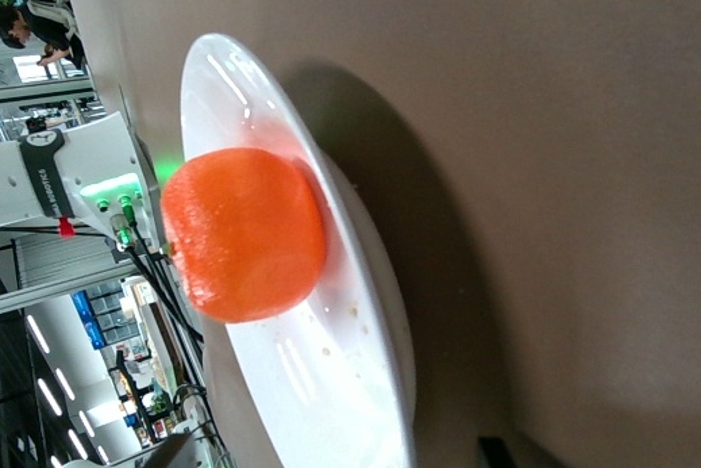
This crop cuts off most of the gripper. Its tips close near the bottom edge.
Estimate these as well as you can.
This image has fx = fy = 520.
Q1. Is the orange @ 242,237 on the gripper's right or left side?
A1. Left, that's it.

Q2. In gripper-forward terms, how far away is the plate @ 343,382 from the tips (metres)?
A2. Around 0.068 metres to go.

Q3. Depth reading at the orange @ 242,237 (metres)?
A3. Maybe 0.189 metres.

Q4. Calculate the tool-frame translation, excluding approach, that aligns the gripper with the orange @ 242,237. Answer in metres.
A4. Move the gripper 0.036 metres left and 0.065 metres up.

